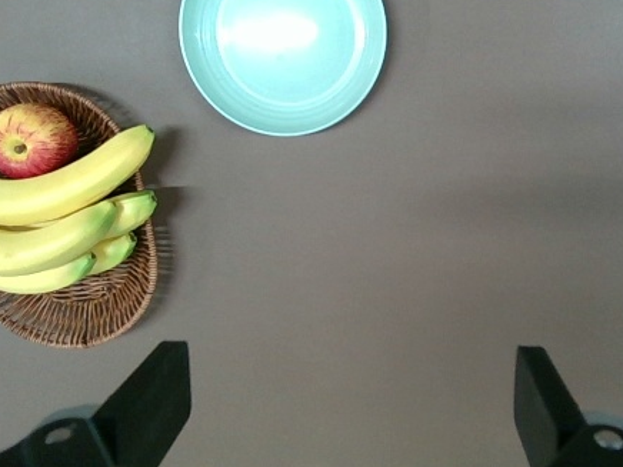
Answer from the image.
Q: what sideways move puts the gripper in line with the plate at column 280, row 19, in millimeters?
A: About 96 mm left, I think.
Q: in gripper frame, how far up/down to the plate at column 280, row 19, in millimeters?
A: It's 174 mm up.
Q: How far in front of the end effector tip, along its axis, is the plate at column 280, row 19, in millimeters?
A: 395 mm or so.
